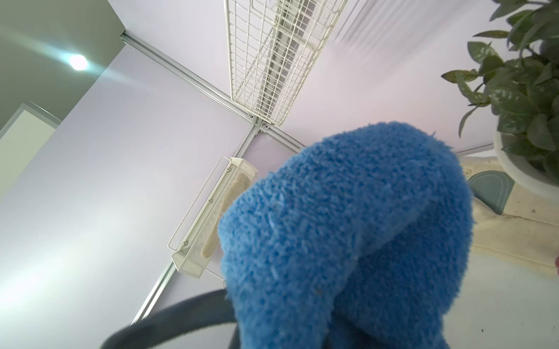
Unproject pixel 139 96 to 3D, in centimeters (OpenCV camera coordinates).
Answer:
(-49.0, -25.6, 80.1)

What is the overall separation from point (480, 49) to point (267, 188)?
193 millimetres

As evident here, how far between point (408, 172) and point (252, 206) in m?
0.05

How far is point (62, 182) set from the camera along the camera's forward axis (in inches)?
28.77

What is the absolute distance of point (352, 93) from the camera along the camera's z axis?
482 millimetres

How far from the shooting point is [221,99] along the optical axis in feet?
2.73

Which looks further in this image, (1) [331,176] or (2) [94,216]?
(2) [94,216]

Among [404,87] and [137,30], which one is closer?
[404,87]

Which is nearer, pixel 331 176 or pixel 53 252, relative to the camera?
pixel 331 176

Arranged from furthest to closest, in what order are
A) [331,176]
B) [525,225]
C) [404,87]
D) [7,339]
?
[7,339] > [404,87] > [525,225] > [331,176]

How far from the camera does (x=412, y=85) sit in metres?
0.39

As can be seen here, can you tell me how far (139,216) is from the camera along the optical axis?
756 millimetres

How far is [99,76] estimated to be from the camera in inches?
31.04

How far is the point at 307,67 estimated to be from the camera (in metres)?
0.34

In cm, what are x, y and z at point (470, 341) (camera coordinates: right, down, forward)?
(22.0, 17.9, 28.6)

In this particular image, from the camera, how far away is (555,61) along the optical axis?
5.40 inches

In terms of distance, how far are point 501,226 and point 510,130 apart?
191 millimetres

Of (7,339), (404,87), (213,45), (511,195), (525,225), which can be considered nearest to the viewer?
(525,225)

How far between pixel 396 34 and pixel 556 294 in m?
0.32

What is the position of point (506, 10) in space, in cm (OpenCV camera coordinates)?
(15.6, -10.6, 15.8)

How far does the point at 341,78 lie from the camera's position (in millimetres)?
460

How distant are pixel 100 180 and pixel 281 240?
0.90 meters

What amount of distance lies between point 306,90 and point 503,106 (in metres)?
0.43
